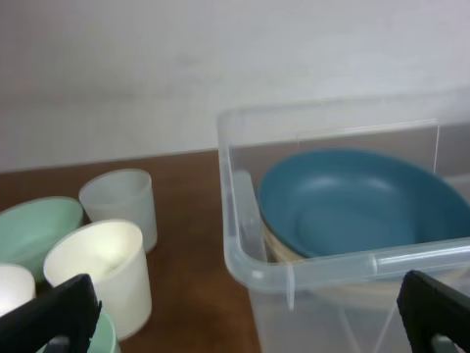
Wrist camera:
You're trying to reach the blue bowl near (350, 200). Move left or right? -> right
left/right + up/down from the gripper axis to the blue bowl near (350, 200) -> right by 11.7 cm and down by 11.9 cm
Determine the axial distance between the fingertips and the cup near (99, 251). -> 16.2 cm
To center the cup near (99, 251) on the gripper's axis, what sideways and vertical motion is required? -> left by 14.1 cm and down by 11.9 cm
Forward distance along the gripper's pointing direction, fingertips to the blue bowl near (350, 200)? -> 25.7 cm
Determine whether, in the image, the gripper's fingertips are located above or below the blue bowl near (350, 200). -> below
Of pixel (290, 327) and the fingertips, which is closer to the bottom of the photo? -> pixel (290, 327)
